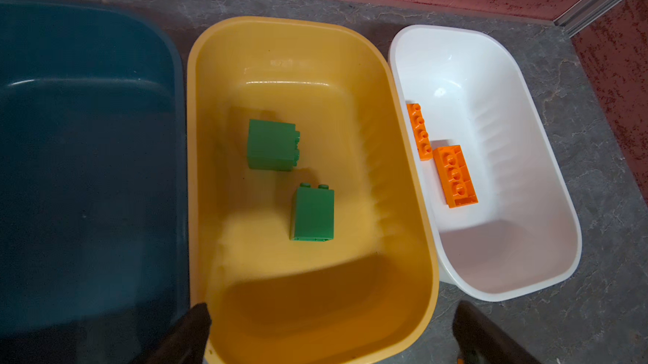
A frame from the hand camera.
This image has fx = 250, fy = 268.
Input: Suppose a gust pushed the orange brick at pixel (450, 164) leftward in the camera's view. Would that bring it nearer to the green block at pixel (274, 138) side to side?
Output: Yes.
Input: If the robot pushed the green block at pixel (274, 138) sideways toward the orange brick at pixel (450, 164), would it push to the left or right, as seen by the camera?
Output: Right.
